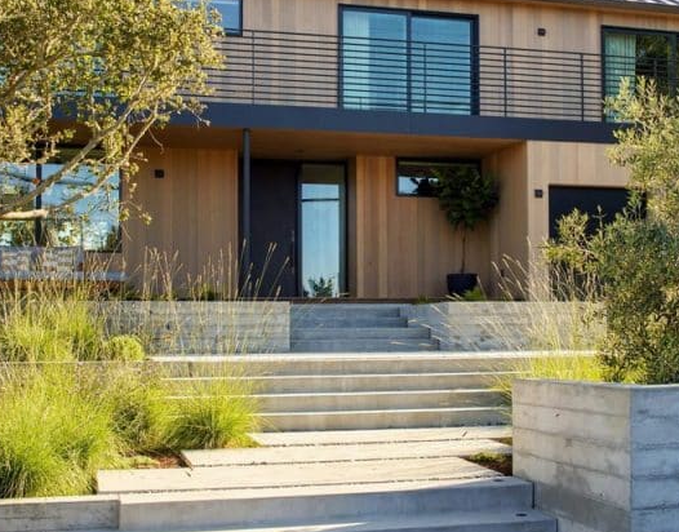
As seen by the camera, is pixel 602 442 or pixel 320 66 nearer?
pixel 602 442

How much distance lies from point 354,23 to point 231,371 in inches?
328

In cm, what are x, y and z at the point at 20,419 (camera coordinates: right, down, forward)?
(-175, 83, 541)

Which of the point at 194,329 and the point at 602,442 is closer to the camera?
the point at 602,442

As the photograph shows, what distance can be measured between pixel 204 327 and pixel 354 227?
5931mm

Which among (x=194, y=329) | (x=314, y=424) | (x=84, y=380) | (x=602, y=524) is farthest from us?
(x=194, y=329)

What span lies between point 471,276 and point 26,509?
10272 mm

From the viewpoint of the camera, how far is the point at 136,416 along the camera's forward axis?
6571mm

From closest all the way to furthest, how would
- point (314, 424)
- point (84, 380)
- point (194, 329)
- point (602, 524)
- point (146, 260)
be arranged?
point (602, 524), point (84, 380), point (314, 424), point (194, 329), point (146, 260)

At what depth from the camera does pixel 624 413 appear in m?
4.74

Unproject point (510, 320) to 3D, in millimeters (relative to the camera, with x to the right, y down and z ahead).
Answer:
(2014, 644, 11489)

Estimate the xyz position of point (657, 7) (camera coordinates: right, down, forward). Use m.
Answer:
(5.03, -4.09, 15.13)

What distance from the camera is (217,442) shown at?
22.0ft

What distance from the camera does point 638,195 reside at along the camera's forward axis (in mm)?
6152

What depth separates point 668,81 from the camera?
15427mm

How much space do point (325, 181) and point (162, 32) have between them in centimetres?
738

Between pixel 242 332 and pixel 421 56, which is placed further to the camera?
pixel 421 56

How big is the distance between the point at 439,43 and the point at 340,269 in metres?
3.81

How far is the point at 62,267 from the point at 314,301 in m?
4.40

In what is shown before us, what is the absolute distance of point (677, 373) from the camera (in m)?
5.41

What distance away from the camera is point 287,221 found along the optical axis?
1528 centimetres

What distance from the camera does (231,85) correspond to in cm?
1368

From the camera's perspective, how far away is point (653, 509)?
468 centimetres
